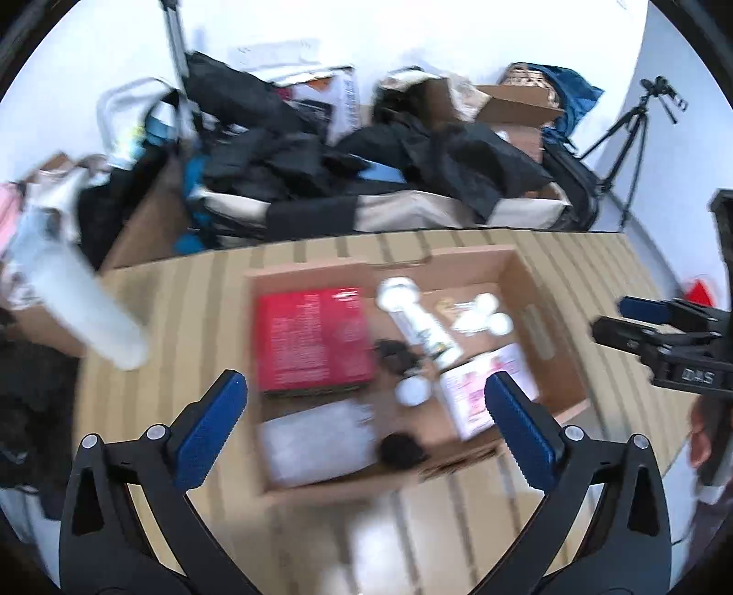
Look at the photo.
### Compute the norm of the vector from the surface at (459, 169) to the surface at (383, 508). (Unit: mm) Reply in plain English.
approx 461 millimetres

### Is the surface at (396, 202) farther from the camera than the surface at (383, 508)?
Yes.

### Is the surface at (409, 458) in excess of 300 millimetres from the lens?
No.

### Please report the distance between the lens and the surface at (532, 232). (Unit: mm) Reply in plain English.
The surface at (532, 232) sits about 444 millimetres away.

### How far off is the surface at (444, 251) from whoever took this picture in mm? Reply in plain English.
It's roughly 296 millimetres from the lens.

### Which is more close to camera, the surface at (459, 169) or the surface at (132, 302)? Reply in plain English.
The surface at (132, 302), by the look of it.

